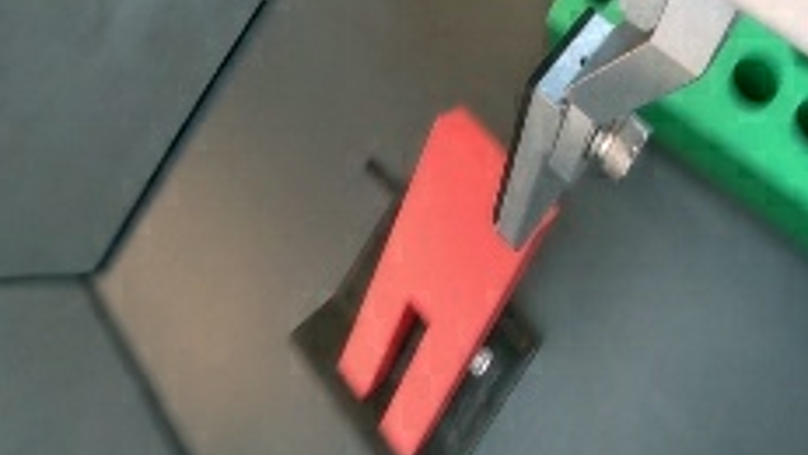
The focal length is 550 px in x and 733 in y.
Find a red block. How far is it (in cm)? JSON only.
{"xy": [445, 264], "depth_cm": 27.9}
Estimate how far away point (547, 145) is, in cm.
11.8
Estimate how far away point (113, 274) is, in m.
0.46
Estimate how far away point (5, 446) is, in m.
0.38
